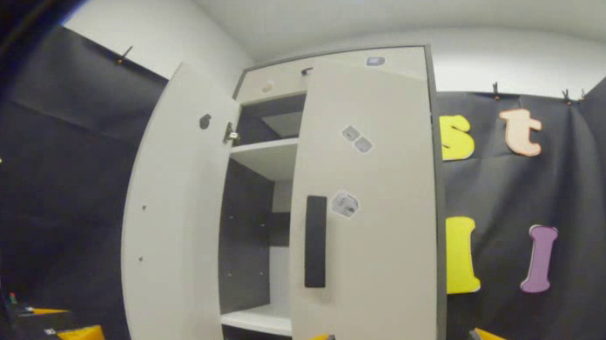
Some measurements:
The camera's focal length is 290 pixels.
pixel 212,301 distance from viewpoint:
55.7 centimetres
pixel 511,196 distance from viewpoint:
81.2 centimetres
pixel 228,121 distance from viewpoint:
69.8 centimetres
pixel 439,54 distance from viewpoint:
138.2 centimetres
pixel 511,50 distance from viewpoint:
121.2 centimetres
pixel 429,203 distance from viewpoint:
44.1 centimetres
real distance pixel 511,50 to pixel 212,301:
195.7 centimetres
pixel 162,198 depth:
49.0 centimetres
